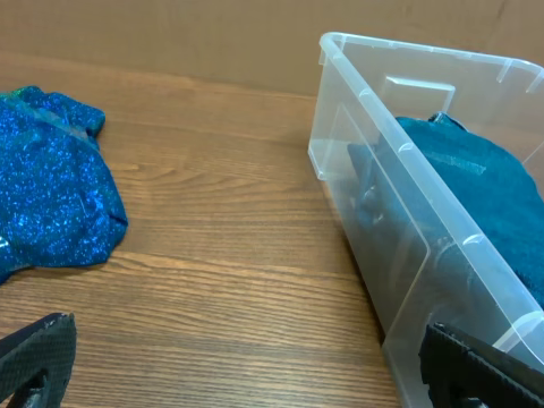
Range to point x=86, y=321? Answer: 9.6 inches
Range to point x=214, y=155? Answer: 16.8 inches
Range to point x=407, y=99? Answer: 17.9 inches
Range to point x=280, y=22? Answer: 21.3 inches
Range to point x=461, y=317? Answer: 7.4 inches
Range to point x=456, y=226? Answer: 7.4 inches
